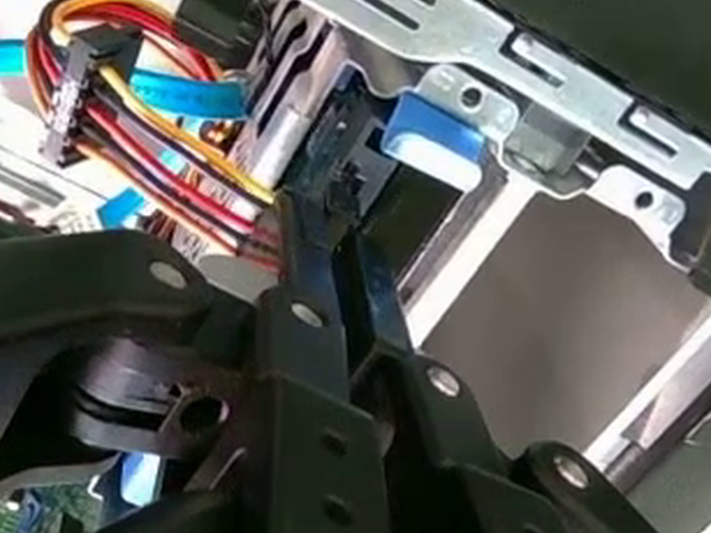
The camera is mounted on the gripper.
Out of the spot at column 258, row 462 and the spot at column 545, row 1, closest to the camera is the spot at column 258, row 462.
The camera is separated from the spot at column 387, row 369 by 12.4 cm.
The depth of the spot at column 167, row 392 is 11.2 cm.
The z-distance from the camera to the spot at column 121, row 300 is 10.2 cm.
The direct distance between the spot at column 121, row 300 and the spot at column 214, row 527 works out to 3.1 cm.
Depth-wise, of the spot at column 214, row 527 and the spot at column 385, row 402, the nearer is the spot at column 214, row 527.
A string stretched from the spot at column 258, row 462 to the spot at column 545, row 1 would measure 7.9 cm.
